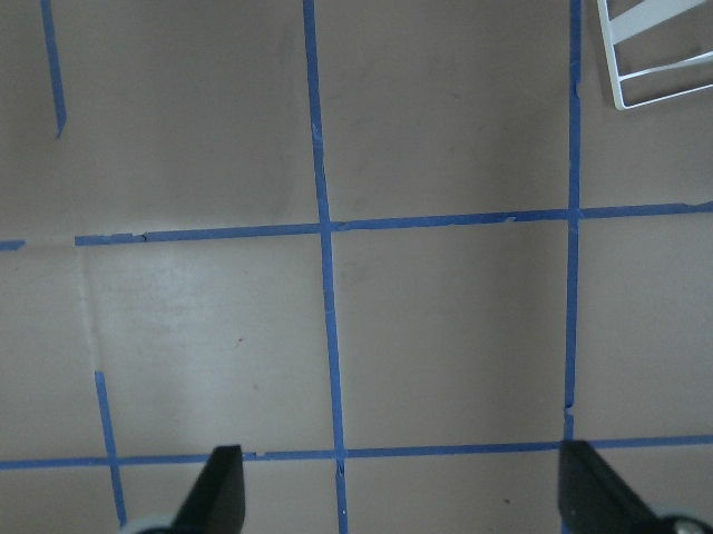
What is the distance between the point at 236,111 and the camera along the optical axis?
48.7cm

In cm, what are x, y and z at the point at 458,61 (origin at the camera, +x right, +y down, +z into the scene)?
(9.1, -18.7, 47.1)

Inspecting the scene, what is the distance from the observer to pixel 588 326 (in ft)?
1.685

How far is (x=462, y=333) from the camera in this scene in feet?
1.705

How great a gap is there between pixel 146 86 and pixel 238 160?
0.109 meters

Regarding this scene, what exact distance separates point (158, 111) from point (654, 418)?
1.899 feet

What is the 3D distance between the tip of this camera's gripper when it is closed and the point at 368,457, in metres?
0.415

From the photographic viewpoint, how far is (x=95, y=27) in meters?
0.477

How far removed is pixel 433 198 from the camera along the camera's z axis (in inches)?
19.50

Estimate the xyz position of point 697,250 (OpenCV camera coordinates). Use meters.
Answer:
(0.325, -0.016, 0.495)

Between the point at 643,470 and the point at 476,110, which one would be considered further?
the point at 643,470

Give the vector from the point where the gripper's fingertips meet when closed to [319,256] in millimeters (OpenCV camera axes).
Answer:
(-51, -68, 350)

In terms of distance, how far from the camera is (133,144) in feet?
1.628

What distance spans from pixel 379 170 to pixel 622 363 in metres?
0.310

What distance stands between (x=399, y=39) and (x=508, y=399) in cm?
36.7

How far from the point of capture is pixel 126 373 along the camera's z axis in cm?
54.1

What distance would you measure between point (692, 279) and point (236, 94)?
1.545 ft

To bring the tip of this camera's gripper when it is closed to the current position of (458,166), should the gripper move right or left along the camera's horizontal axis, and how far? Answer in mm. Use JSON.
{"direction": "right", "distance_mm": 82}

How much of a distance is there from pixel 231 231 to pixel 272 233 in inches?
1.60

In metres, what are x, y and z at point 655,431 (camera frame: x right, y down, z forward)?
(0.305, 0.169, 0.531)

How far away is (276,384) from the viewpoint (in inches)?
21.15

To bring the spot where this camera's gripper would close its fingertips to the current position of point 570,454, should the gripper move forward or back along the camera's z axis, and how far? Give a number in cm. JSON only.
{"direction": "back", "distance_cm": 2.4}

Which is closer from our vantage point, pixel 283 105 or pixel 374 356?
pixel 283 105

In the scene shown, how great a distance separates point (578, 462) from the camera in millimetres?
131

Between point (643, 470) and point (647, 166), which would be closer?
point (647, 166)
